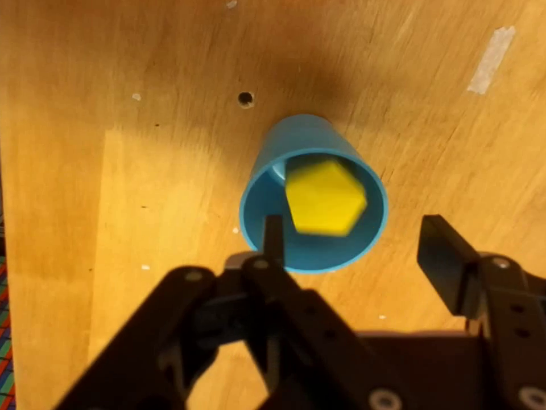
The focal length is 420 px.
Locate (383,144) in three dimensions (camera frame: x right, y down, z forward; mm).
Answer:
(81, -44, 307)

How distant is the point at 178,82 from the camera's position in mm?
284

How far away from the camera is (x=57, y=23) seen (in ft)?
0.87

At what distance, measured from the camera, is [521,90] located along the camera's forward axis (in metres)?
0.29

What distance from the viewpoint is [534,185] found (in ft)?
1.07

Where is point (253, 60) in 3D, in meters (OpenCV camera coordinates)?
(-0.013, -0.095, 0.276)

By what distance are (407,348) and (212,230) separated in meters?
0.26

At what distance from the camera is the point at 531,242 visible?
355 mm

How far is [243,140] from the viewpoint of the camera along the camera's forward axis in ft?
1.00

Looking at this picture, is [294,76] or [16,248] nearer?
[294,76]

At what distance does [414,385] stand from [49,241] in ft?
1.12

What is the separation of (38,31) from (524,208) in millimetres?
377

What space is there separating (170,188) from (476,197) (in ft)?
0.80

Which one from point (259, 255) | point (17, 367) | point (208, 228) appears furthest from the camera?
point (17, 367)

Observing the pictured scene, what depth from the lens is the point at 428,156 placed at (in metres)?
0.31

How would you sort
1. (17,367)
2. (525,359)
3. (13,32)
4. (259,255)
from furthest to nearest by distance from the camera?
(17,367) > (13,32) > (259,255) > (525,359)

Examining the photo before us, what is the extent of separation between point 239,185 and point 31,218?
0.552 ft

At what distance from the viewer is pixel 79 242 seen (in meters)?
0.35

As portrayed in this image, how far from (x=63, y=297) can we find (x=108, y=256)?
66 mm

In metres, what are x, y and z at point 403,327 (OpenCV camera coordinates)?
(0.124, 0.116, 0.393)

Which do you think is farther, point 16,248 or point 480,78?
point 16,248

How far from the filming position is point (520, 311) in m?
0.09

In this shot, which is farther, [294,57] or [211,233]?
[211,233]
